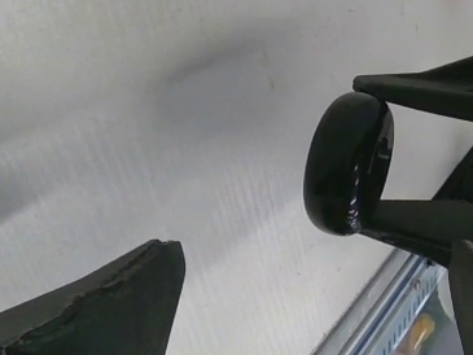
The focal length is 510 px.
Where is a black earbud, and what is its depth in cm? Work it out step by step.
Location: (350, 156)
Edges: (330, 233), (365, 93)
Apparent size = sqrt((365 - 330)^2 + (233 - 93)^2) = 144 px
True size: about 4.7 cm
Depth = focal length * true size / apparent size = 510 * 4.7 / 144 = 16.6 cm
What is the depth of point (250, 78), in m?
0.23
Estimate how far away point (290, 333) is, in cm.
31.5
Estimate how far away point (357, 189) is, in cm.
16.1
